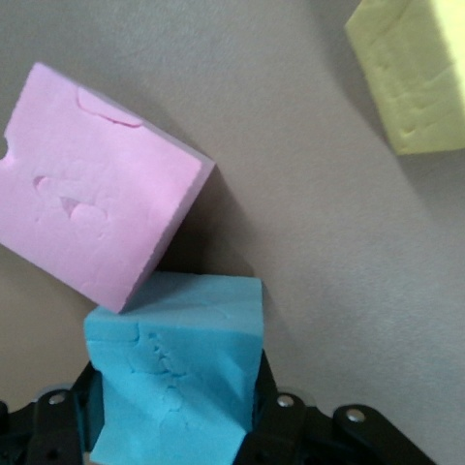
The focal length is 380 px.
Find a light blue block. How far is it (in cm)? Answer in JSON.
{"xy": [176, 358], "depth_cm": 12.6}
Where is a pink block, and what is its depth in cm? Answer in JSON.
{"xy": [90, 193], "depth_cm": 12.2}
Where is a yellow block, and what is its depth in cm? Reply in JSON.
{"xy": [435, 57], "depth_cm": 10.6}
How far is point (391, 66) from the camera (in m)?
0.134
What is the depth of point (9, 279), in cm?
19.8
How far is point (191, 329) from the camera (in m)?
0.123
